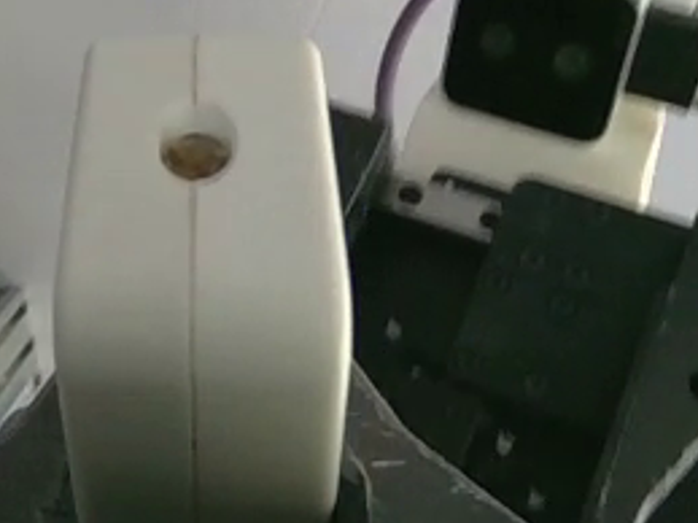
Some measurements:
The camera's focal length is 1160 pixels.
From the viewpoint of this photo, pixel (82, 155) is 8.4 cm away.
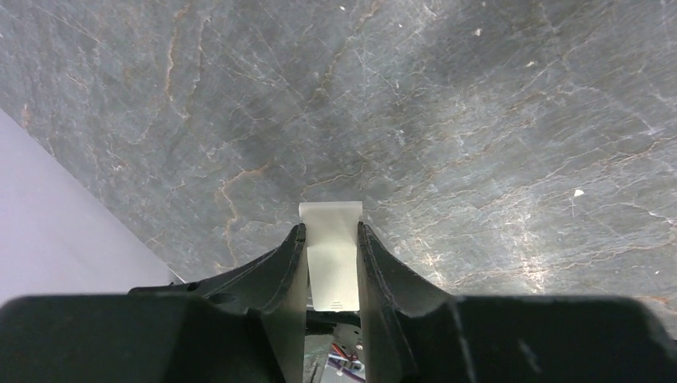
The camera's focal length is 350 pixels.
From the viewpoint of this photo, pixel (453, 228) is 22.7 cm away.
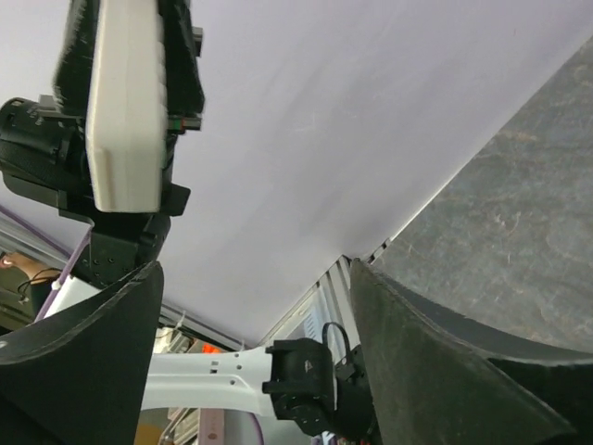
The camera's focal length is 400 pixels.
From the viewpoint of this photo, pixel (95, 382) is 8.6 cm away.
